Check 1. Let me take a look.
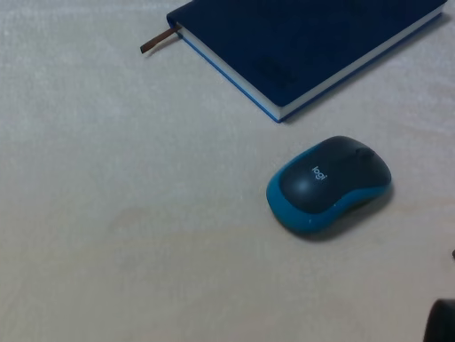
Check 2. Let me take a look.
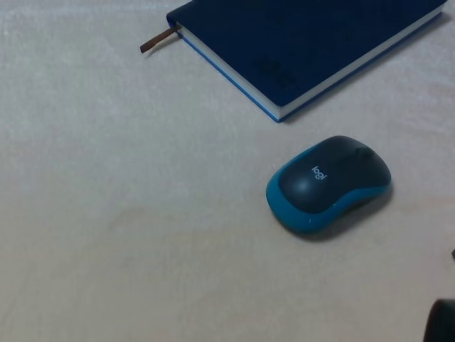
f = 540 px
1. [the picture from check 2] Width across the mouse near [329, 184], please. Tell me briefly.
5.4 centimetres or so.
